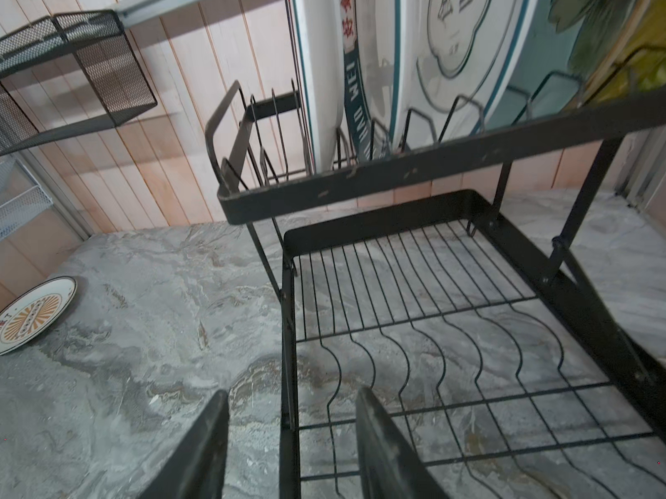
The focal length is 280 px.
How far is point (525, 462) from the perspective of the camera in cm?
24.6

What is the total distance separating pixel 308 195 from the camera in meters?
0.15

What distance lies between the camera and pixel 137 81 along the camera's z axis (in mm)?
448

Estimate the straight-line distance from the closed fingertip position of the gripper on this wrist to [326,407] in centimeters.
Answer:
23.3

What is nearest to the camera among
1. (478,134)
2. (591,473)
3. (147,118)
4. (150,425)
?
(478,134)

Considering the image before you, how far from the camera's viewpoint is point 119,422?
0.32 metres

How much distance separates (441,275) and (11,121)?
0.83m

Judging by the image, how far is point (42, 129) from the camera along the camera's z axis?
538 mm

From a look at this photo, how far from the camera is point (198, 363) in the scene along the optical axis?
1.181 feet

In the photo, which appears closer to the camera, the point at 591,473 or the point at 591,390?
the point at 591,473

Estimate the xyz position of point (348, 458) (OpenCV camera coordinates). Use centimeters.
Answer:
(1.2, 18.2, 26.8)

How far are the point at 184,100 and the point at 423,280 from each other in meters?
0.51

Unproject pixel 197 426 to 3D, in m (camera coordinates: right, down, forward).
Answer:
(-0.036, 0.044, 0.070)

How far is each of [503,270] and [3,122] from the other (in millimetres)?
889

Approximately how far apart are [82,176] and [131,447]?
2.096 feet

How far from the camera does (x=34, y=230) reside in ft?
1.98

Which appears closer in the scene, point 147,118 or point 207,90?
point 207,90

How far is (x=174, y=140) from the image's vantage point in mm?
541

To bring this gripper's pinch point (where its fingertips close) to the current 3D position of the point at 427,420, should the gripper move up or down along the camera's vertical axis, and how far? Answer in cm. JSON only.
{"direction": "down", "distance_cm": 9.9}

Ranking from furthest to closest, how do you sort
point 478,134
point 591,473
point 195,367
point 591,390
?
point 195,367
point 591,390
point 591,473
point 478,134

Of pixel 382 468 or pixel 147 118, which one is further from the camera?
pixel 147 118

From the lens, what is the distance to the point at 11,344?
0.42 metres

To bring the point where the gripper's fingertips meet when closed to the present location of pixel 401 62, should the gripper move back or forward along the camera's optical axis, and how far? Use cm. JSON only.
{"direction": "forward", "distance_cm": 3.6}

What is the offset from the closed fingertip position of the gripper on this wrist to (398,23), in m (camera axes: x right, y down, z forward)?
(0.042, -0.139, 0.028)

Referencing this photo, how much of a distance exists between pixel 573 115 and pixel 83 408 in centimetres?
55.1

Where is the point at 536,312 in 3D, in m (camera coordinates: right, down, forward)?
(0.208, 0.062, 0.330)

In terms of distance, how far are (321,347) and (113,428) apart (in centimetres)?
27.5
